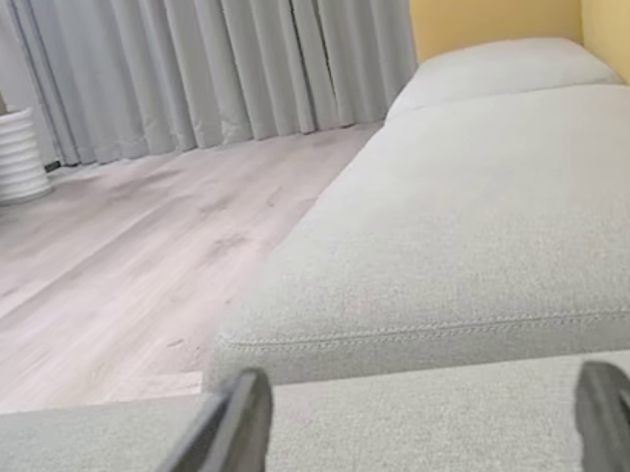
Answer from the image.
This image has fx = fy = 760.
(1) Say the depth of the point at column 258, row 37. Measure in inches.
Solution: About 149.5 inches.
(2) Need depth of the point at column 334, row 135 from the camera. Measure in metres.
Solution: About 3.627 metres.
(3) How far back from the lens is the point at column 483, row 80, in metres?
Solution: About 1.846 metres.
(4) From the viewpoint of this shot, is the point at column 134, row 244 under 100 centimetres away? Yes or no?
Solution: No.
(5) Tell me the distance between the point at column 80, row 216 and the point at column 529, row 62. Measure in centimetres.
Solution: About 176.2 centimetres.
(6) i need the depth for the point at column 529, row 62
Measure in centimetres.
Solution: About 202.7 centimetres.
